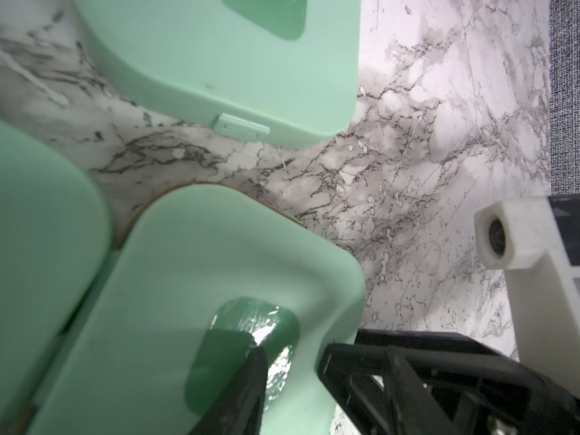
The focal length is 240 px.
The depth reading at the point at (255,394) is 79 millimeters.
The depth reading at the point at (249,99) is 80 millimeters.
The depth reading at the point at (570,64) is 359 millimeters.
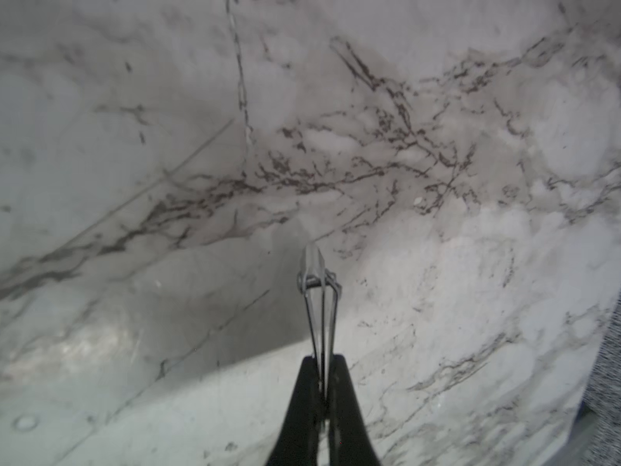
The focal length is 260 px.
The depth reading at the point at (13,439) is 81 millimeters.
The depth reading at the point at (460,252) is 133 millimeters.
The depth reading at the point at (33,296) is 73 millimeters.
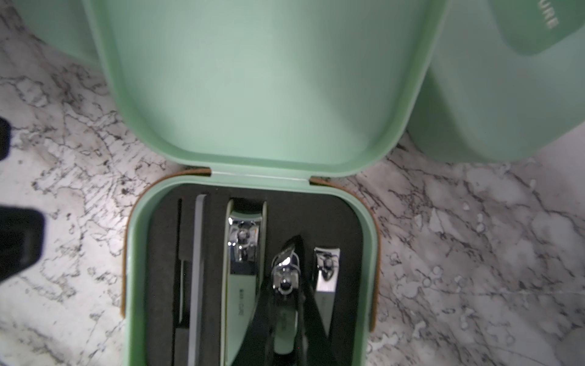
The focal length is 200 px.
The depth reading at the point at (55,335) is 105 millimeters.
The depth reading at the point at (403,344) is 115 millimeters.
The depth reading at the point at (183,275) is 95 millimeters.
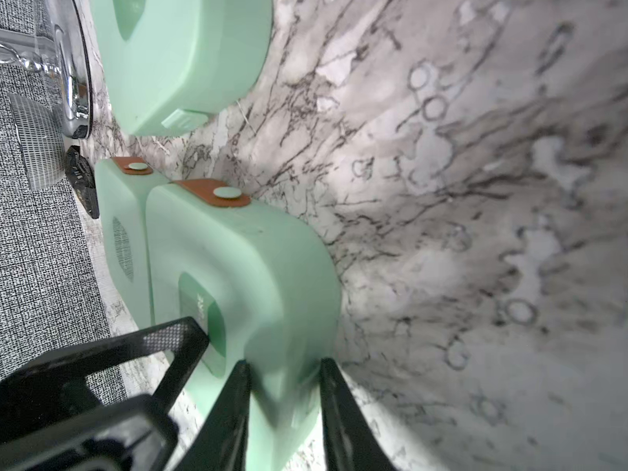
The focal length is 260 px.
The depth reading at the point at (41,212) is 435 millimeters.
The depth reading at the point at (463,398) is 73 millimeters.
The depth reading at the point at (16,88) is 420 millimeters.
